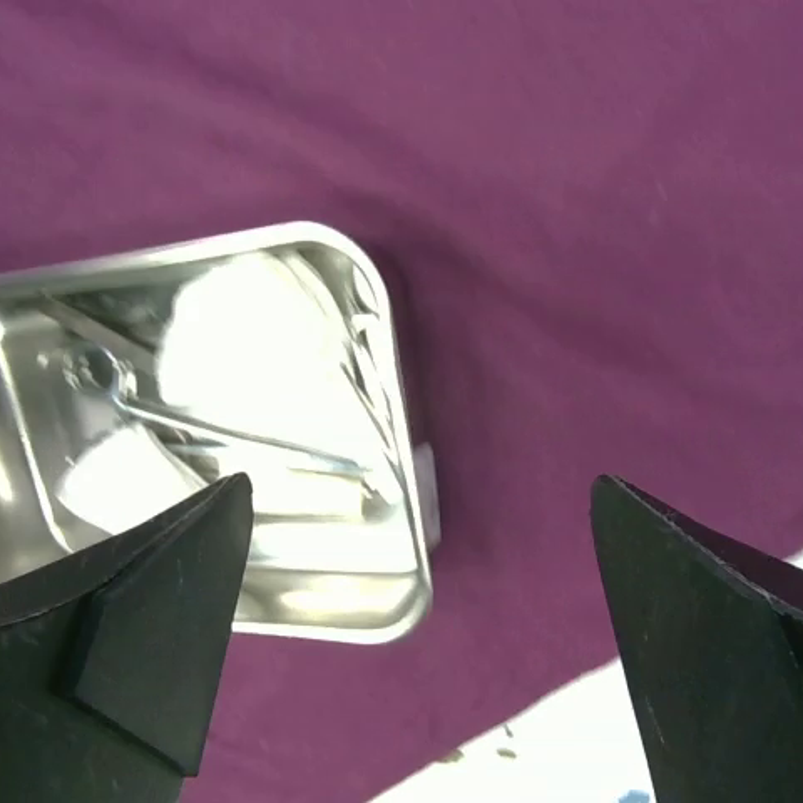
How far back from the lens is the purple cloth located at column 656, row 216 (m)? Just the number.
0.223
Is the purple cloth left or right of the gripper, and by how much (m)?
right 0.080
